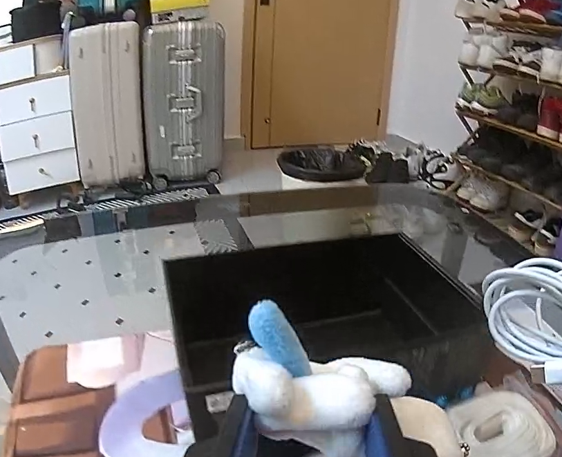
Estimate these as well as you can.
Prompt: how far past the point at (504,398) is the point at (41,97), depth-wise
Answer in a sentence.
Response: Along the optical axis, the point at (41,97) is offset behind the point at (504,398) by 4.2 ft.

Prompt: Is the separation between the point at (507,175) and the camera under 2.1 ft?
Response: no

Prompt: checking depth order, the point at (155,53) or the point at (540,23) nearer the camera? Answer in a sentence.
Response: Of the point at (155,53) and the point at (540,23), the one in front from the camera's view is the point at (540,23).

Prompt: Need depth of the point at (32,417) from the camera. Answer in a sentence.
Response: From where the picture was taken, the point at (32,417) is about 0.7 ft away.

